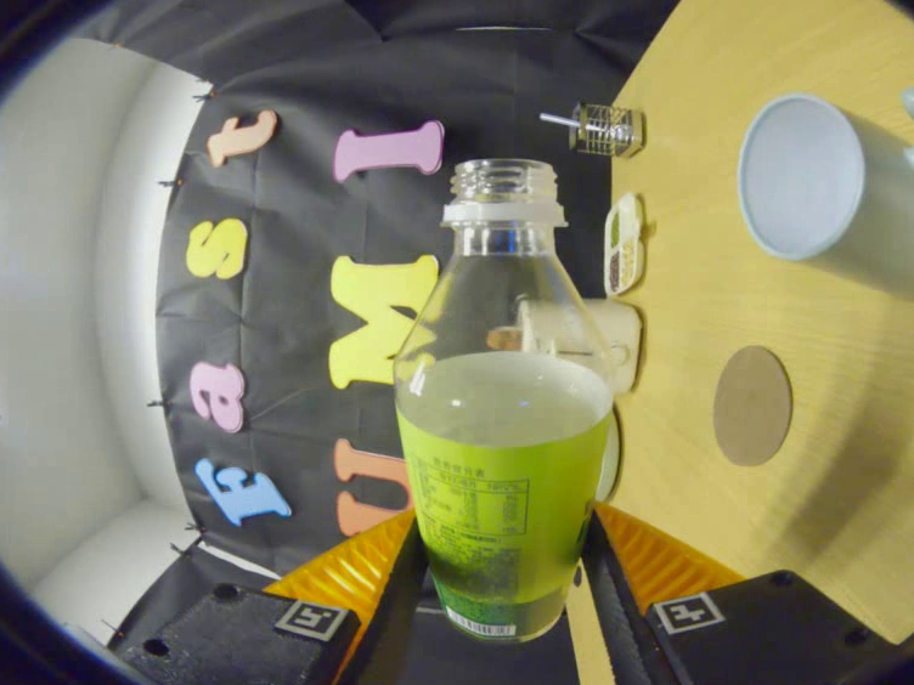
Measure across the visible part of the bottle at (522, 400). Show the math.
Physical size ≈ 5.7 cm
Endpoints: (396, 400), (611, 400)
Apparent size = 611 - 396 = 215 px
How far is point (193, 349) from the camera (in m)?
0.885
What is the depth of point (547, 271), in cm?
10.0
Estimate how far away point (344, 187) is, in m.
0.821
